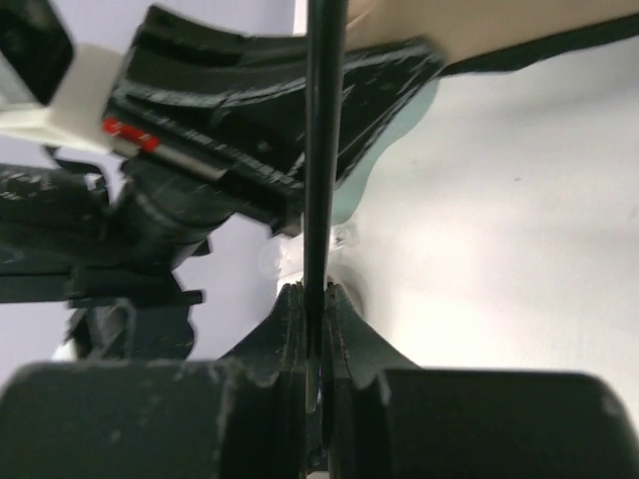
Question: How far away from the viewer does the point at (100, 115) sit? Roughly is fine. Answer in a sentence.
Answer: Along the camera's viewing axis, the point at (100, 115) is 0.17 m out.

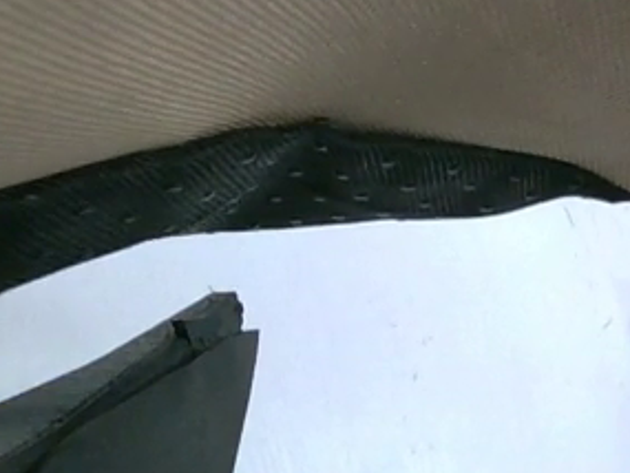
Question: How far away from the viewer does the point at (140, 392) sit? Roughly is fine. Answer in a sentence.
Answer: Along the camera's viewing axis, the point at (140, 392) is 0.11 m out.

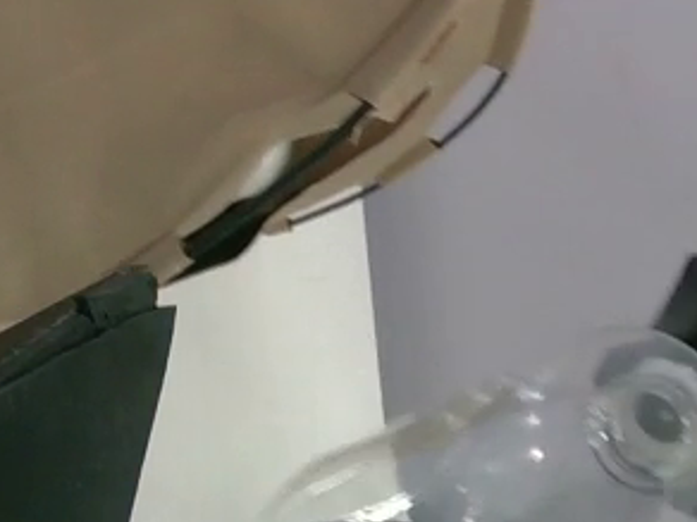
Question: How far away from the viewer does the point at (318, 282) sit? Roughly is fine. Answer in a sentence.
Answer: Along the camera's viewing axis, the point at (318, 282) is 0.90 m out.

